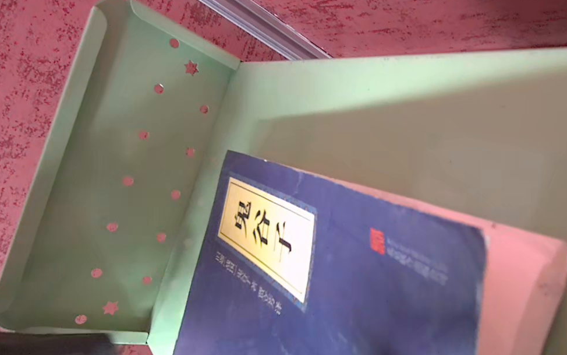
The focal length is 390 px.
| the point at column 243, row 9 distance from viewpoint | 67.4 cm |
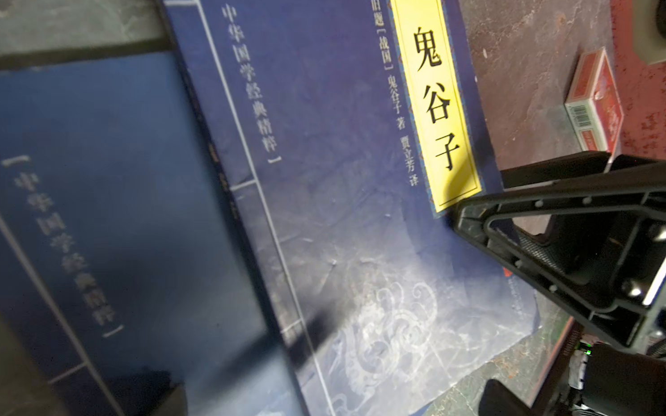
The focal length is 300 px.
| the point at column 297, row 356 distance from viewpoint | 11.1 cm |
